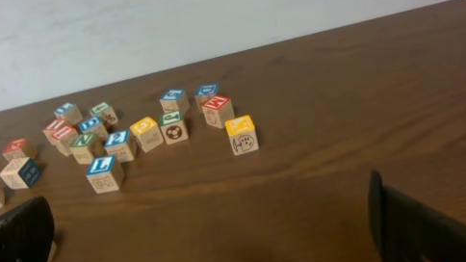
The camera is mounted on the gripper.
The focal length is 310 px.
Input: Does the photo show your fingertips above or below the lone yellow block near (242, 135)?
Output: Below
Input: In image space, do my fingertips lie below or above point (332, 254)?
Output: Above
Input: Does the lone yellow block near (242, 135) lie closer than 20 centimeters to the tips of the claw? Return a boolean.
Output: False
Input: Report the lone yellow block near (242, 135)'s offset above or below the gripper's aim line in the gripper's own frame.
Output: Down 10.6 centimeters
